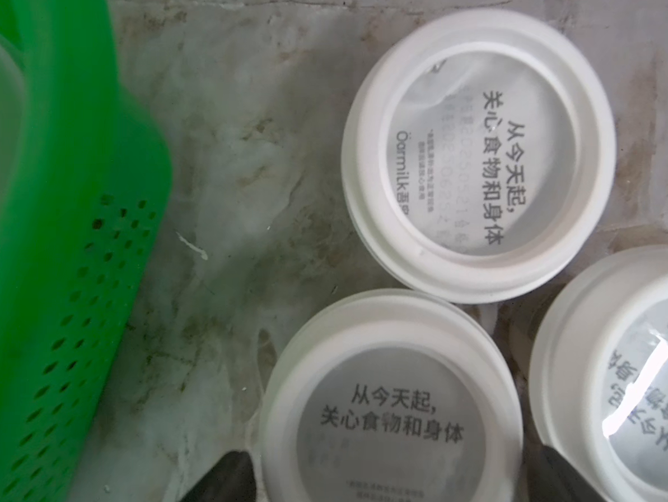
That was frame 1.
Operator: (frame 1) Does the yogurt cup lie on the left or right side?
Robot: right
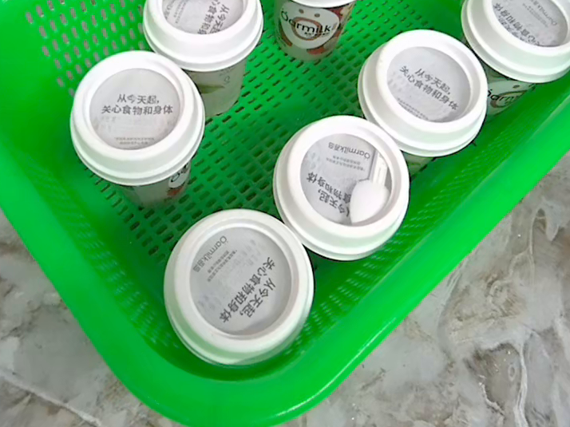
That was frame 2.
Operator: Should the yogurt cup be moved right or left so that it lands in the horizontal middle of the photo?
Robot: right
